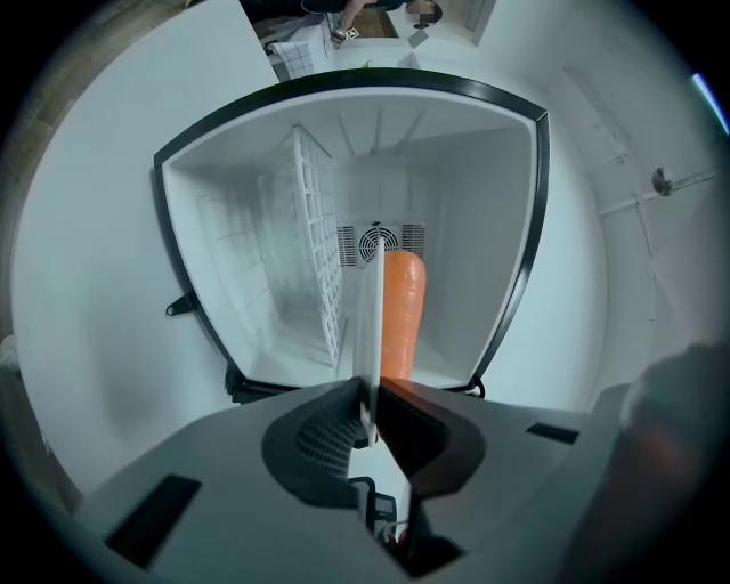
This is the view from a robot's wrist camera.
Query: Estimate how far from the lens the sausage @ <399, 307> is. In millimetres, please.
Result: ~126 mm
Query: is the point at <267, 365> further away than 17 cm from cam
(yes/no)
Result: yes
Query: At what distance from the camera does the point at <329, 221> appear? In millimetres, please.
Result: ~282 mm
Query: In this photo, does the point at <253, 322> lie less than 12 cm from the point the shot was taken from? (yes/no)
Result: no
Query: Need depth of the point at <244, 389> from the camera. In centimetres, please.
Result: ~26.5 cm
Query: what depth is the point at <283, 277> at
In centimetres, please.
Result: ~38.8 cm
